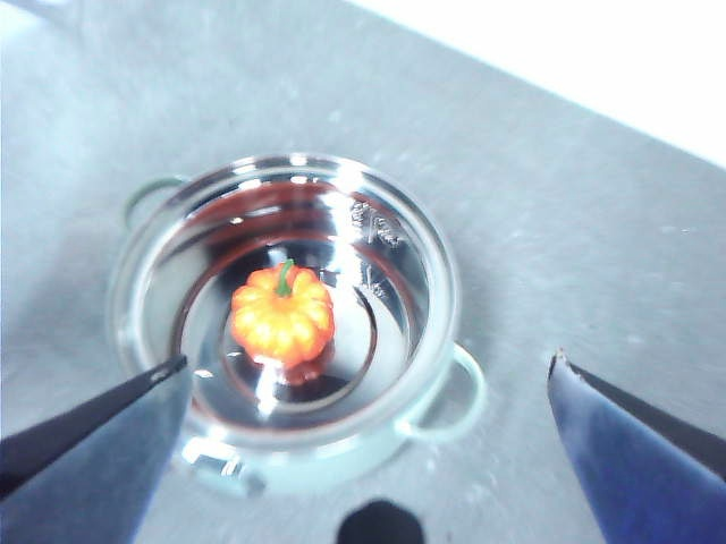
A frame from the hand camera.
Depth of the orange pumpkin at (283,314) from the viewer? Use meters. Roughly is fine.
0.37
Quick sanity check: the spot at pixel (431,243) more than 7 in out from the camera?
yep
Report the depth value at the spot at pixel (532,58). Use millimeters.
633
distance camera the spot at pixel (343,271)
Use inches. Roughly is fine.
19
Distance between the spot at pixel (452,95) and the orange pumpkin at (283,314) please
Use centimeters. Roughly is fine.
41
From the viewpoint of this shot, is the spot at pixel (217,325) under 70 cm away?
yep
